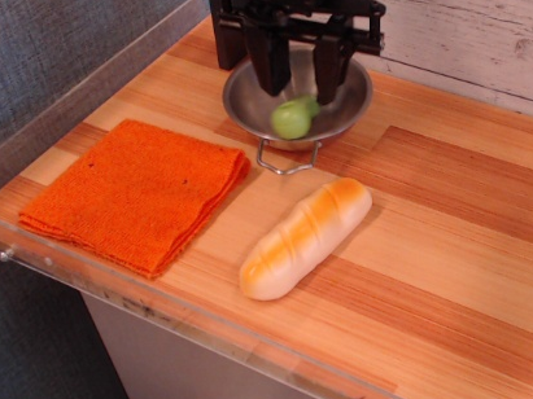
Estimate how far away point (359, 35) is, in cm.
45.1
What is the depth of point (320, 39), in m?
0.45
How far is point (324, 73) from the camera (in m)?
0.46
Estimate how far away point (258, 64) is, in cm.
47.1
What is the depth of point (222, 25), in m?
0.47
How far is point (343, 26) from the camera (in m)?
0.45
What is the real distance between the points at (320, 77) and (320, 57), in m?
0.01
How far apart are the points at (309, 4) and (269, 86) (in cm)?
6.7
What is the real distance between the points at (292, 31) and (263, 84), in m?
0.04
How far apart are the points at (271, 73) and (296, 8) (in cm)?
5.3
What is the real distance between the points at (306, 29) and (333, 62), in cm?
2.6
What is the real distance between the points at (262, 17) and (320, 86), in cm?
5.2
